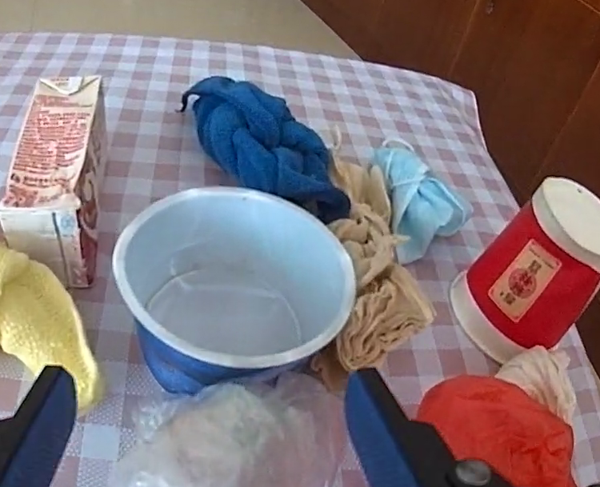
point (18, 245) vs point (49, 7) nearer camera: Point (18, 245).
depth of point (558, 173): 955 mm.
viewer distance to point (454, 289): 261 mm.
